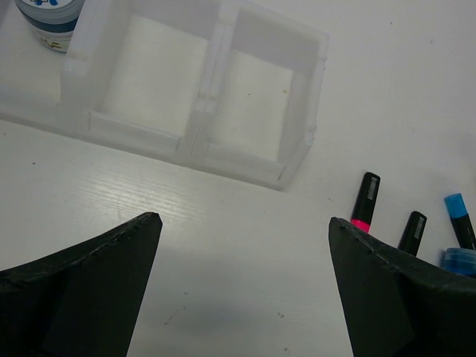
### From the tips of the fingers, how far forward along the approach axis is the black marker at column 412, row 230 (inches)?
5.9

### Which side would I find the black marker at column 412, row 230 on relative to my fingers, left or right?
right

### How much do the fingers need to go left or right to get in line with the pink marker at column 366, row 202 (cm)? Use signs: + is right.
15.4

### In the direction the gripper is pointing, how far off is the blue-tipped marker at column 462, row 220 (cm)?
17.6

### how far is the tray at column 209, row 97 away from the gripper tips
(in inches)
7.8

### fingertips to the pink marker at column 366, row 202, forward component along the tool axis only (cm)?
17.1

